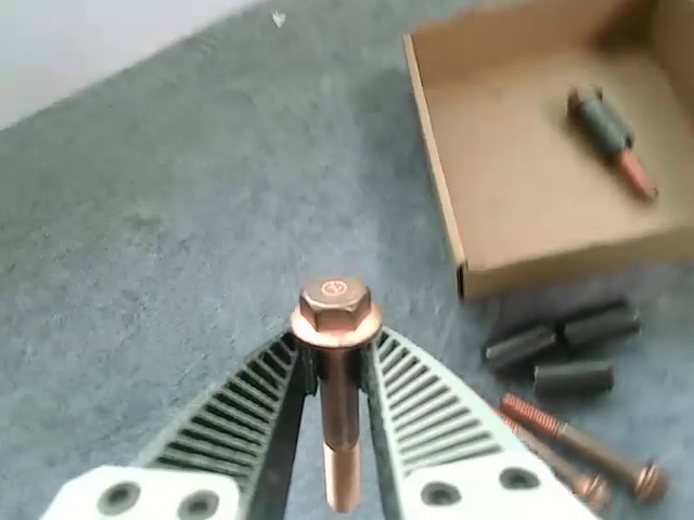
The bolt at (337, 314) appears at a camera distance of 11.1cm.
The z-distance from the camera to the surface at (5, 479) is 28.8cm.
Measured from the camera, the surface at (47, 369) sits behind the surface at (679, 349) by 7.7cm.
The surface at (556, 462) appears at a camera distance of 22.4cm.
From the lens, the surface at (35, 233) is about 36.2cm away.
